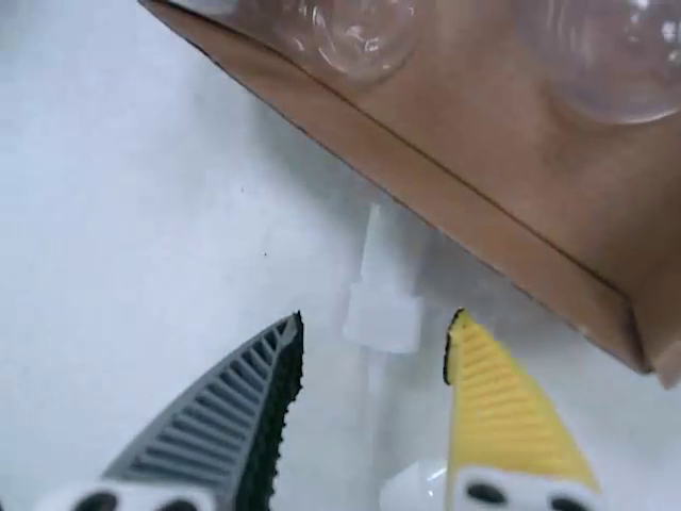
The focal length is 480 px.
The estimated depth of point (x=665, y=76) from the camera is 11.5 cm.
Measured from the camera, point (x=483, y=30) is 13.4 cm away.
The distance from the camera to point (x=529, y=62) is 12.9 cm.
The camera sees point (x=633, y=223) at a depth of 11.8 cm.
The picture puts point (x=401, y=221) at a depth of 15.1 cm.
